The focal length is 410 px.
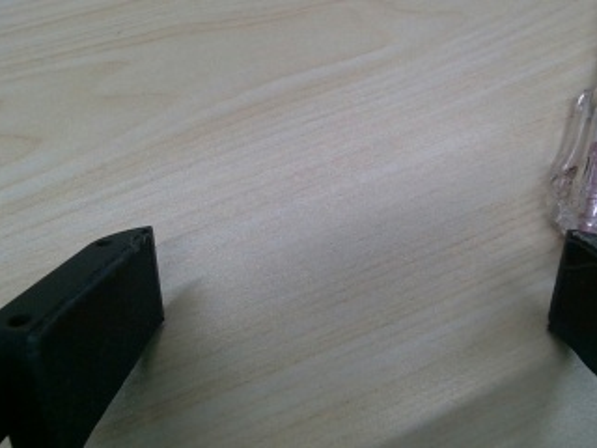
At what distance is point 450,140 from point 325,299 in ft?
0.198

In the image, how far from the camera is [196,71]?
13.6 cm

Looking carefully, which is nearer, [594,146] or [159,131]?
[594,146]

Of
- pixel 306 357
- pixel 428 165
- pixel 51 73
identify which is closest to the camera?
pixel 306 357

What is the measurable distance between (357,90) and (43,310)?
0.104 m

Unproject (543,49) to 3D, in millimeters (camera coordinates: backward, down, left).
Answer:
(-132, -59, -83)

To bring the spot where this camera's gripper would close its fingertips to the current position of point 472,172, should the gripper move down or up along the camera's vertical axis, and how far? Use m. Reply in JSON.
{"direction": "up", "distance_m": 0.022}

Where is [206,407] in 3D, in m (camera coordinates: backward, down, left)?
(-0.091, 0.041, 0.020)

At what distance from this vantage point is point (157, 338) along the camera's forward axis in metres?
0.098

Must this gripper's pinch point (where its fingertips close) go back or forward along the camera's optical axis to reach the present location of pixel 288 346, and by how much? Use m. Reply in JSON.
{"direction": "back", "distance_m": 0.018}

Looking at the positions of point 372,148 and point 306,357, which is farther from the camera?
point 372,148

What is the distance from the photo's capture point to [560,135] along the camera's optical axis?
0.381ft

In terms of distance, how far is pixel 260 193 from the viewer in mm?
114

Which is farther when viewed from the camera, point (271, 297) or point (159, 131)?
point (159, 131)

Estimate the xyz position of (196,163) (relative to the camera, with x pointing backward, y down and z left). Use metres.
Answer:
(-0.119, -0.018, 0.029)

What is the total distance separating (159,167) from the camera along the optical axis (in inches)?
4.71

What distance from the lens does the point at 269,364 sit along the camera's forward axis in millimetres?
93

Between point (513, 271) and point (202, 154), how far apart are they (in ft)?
0.299

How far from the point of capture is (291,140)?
12.1 cm

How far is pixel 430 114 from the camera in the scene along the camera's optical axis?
4.81 inches

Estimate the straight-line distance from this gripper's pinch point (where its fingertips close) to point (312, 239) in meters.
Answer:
0.014

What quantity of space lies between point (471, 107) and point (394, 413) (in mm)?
91

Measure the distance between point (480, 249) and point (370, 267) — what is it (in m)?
0.029

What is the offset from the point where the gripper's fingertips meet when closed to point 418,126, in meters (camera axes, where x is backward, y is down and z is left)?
(-0.008, -0.037, -0.021)

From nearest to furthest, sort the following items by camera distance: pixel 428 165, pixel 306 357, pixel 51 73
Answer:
1. pixel 306 357
2. pixel 428 165
3. pixel 51 73

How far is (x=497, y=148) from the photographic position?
115mm

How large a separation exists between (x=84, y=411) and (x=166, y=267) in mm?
44
